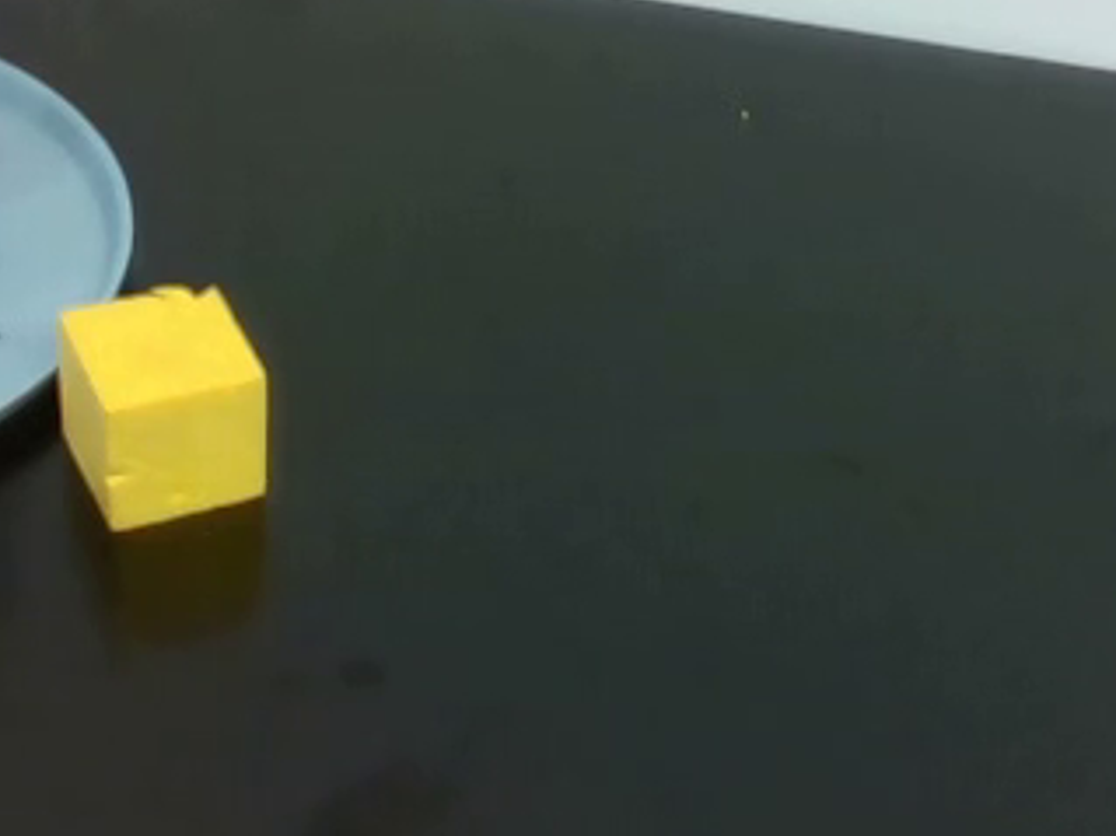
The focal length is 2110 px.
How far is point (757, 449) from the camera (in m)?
0.38
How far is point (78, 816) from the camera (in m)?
0.30
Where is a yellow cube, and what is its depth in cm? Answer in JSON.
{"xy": [166, 386], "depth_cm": 33.3}
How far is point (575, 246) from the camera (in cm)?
41.6
